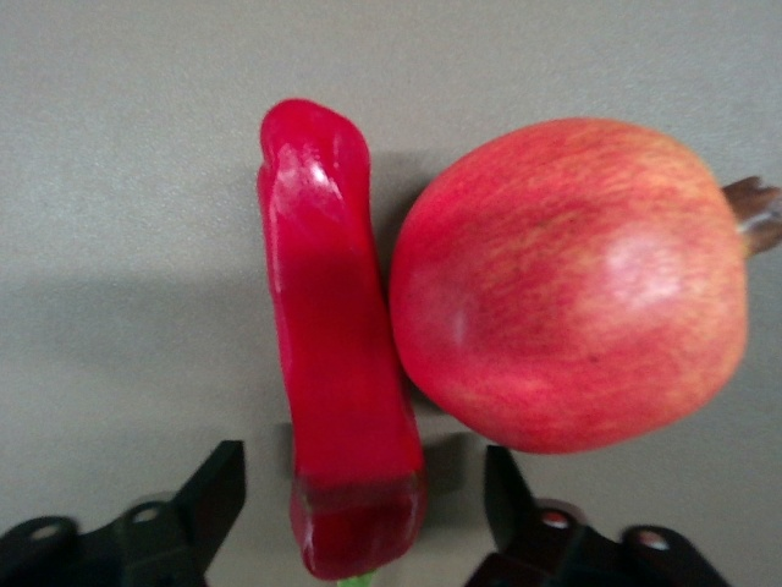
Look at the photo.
Q: What distance is the red fruit at (x=568, y=296) from the camera at?
A: roughly 83 mm
Q: In this picture, the red fruit at (x=568, y=296) is left of the gripper or right?
A: right
Q: How far would my fingertips travel in a straight line to get to the glossy red chili at (x=359, y=488)?
A: roughly 38 mm
Q: vertical offset of the red fruit at (x=568, y=296) from the tool axis in the end effector's frame?
A: up by 70 mm
